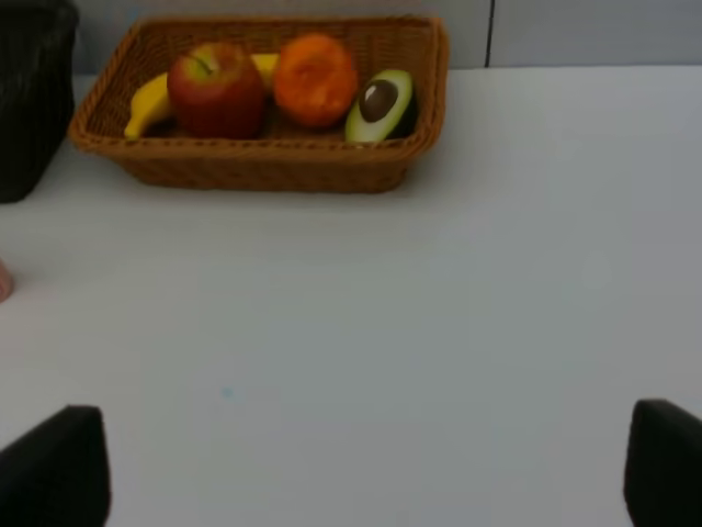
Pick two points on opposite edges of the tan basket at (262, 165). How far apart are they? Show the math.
Actual span ≈ 29.4 cm
Edge pixels: (81, 104), (444, 104)
Span in the image = 444 - 81 = 363 px
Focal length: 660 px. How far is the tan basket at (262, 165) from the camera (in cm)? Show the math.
Distance = focal length · actual span / span in the image = 660 · 29.4 / 363 = 53.5 cm
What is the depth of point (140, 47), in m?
0.611
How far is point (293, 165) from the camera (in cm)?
51.1
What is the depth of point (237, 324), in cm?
47.4
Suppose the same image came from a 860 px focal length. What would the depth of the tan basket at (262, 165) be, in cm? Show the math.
Distance = focal length · actual span / span in the image = 860 · 29.4 / 363 = 69.7 cm
